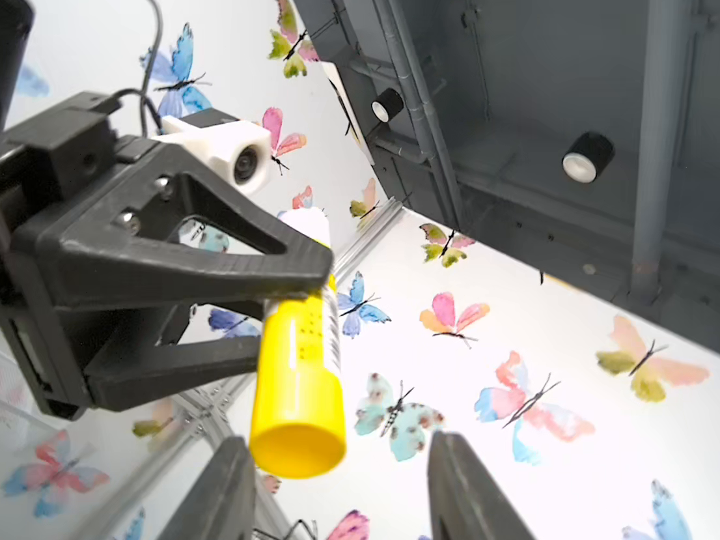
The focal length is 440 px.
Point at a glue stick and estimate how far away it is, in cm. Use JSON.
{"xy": [300, 410], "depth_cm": 10.3}
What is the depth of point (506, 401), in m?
0.642
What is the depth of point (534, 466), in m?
0.577
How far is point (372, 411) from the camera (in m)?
0.711
